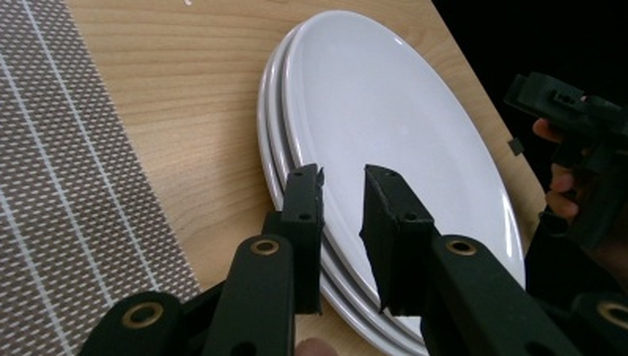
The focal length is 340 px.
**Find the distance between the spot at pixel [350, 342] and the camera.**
0.149 m.

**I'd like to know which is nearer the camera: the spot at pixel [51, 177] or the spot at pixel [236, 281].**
The spot at pixel [236, 281].

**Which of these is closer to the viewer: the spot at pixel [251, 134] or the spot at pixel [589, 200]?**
The spot at pixel [251, 134].

